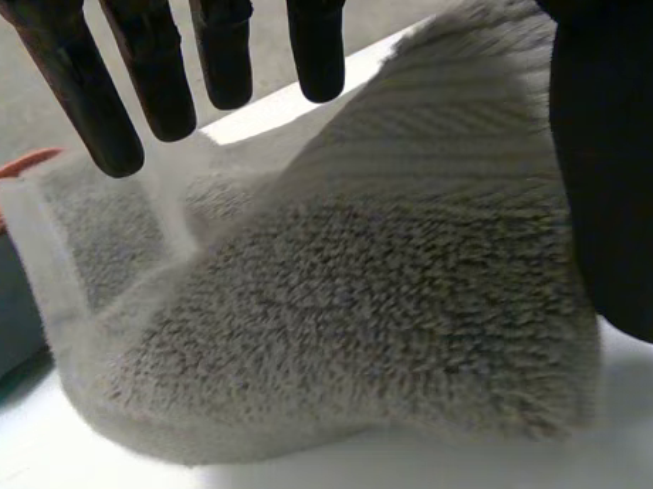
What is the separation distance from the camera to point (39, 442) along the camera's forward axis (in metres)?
0.181

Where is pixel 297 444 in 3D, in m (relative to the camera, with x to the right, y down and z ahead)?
(-0.007, 0.050, 0.136)

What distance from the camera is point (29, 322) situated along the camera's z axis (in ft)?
0.722

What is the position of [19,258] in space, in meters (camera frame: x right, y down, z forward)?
(-0.132, 0.006, 0.237)

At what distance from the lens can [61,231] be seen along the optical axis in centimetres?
25.2

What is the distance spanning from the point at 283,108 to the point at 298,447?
0.458 m

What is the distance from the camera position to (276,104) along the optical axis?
59.3 centimetres

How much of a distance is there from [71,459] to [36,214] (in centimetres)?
13.3

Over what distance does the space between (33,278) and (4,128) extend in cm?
48.8

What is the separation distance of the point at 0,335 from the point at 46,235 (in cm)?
5.3

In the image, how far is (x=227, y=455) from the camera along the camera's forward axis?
0.142 m

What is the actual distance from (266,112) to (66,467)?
456mm

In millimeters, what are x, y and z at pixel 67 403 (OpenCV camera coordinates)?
(-93, 57, 197)

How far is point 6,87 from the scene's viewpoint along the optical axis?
0.616 metres

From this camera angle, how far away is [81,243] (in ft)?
0.822

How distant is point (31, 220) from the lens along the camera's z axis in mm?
253

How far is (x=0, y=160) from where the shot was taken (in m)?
0.640
